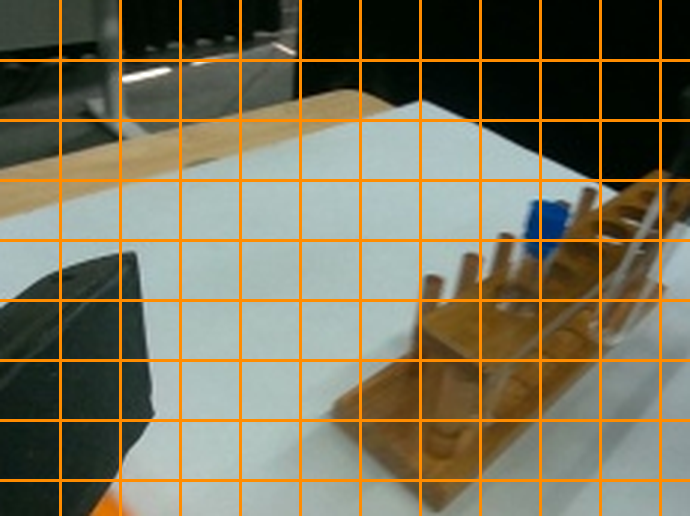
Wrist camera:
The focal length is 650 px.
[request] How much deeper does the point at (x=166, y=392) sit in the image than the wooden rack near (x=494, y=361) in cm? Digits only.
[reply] 8
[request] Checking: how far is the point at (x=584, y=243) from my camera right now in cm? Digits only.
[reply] 31
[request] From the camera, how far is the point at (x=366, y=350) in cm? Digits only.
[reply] 35
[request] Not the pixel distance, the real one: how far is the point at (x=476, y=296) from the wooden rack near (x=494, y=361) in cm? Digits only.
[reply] 4
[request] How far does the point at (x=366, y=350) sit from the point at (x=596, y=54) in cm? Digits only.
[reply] 87
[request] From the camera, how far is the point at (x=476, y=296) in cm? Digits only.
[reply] 26
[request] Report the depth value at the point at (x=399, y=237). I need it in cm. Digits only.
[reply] 45
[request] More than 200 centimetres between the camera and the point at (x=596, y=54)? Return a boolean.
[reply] false
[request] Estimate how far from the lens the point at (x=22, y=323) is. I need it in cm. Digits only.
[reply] 7
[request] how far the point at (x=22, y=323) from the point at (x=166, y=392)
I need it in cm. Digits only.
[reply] 25
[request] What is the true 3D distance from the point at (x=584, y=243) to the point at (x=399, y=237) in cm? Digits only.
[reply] 16
